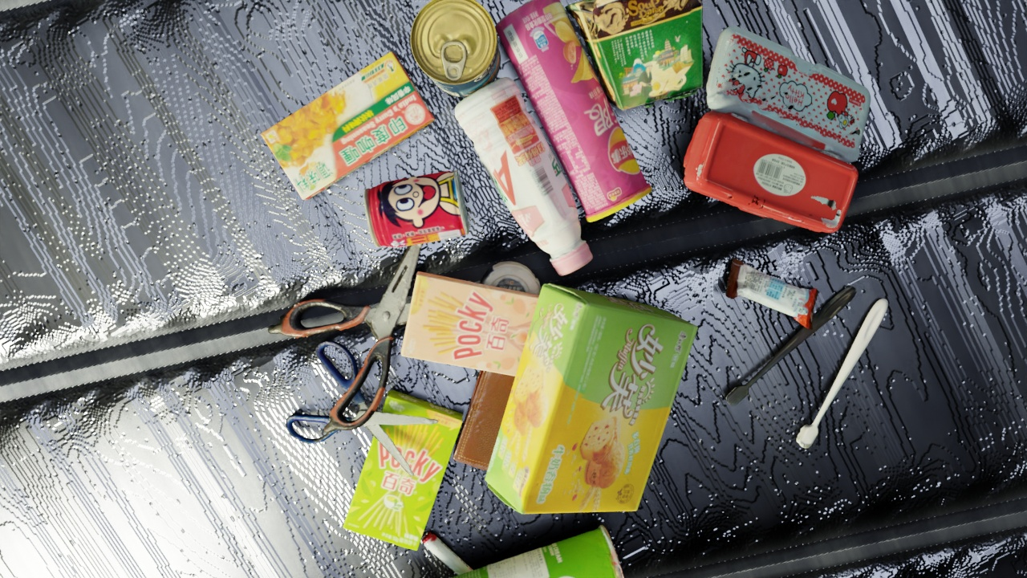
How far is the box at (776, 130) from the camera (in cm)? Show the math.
Opposite edges: (788, 49), (743, 211)
Physical size across the view ≈ 16.1 cm
Size in pixels = √((788 - 743)² + (211 - 49)²) = 168 px
Focal length ≈ 740 px
Distance = focal length · physical size / size in pixels = 740 · 16.1 / 168 = 70.9 cm
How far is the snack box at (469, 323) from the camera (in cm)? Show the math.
Opposite edges: (408, 312), (527, 335)
Physical size across the view ≈ 12.0 cm
Size in pixels = √((527 - 408)² + (335 - 312)²) = 121 px
Distance = focal length · physical size / size in pixels = 740 · 12.0 / 121 = 73.4 cm
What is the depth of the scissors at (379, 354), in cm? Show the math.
Opposite edges: (269, 330), (418, 257)
Physical size across the view ≈ 17.1 cm
Size in pixels = √((418 - 269)² + (330 - 257)²) = 166 px
Distance = focal length · physical size / size in pixels = 740 · 17.1 / 166 = 76.2 cm
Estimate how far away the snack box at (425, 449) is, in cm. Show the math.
Opposite edges: (426, 401), (379, 540)
Physical size across the view ≈ 15.8 cm
Size in pixels = √((426 - 379)² + (540 - 401)²) = 147 px
Distance = focal length · physical size / size in pixels = 740 · 15.8 / 147 = 79.5 cm
